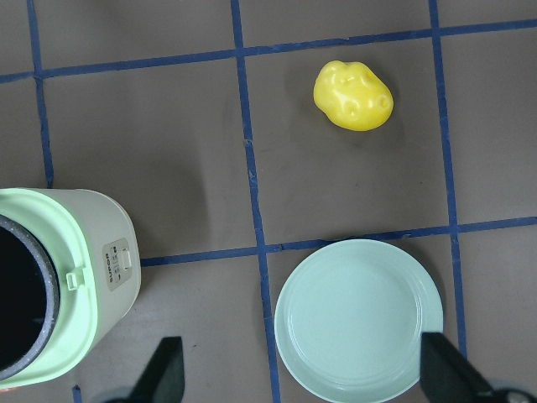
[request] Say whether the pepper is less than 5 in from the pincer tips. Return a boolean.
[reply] false
